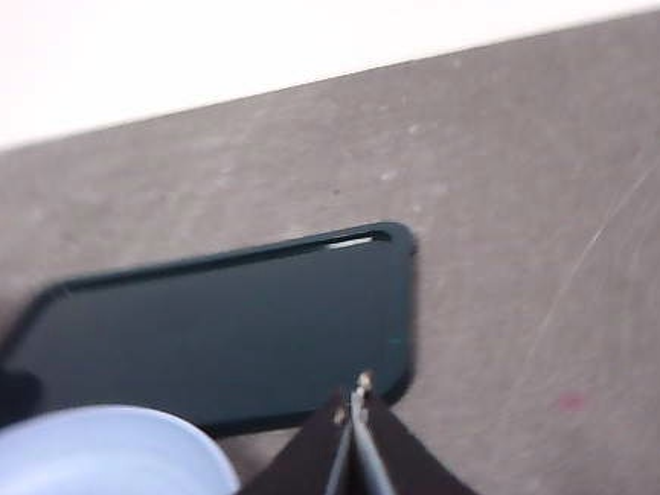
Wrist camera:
* **distance from the surface at (340, 189) to the surface at (409, 471):** 43.8 centimetres
* **distance from the surface at (554, 174) to the surface at (194, 128):** 42.4 centimetres
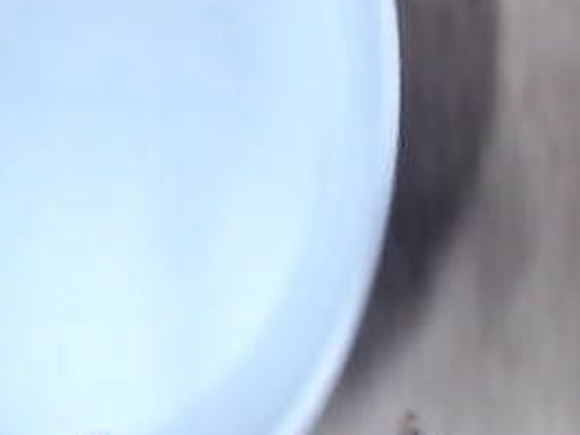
* **distance from the surface at (449, 34) to the surface at (217, 210):** 5.9 centimetres
* **distance from the surface at (360, 378) to the surface at (545, 181):** 5.2 centimetres
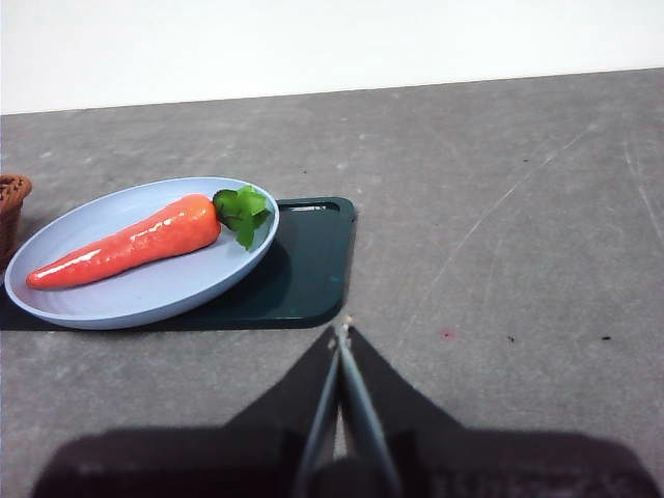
* **distance from the surface at (7, 154) to the surface at (73, 348):** 48.8 centimetres
* **distance from the surface at (329, 123) to the surface at (52, 68):** 50.1 centimetres
